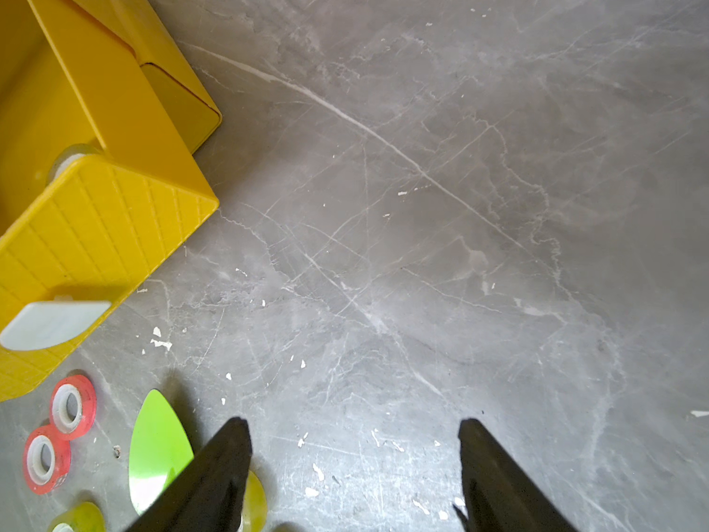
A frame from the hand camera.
Is the tool tip left of the green plastic trowel blade?
No

State the lateral offset of the red tape roll near column 71, row 426 with respect to the gripper tips. (in millimeters) Tell me briefly.
About 251 millimetres to the left, I think.

Along the gripper's axis, how far is the red tape roll near column 71, row 426 ahead of the jaws, in millimeters? Tell me briefly.
Something like 128 millimetres.

In the image, to point at the green plastic trowel blade, up or down for the end effector? Tell me briefly.
Down, as the camera sees it.

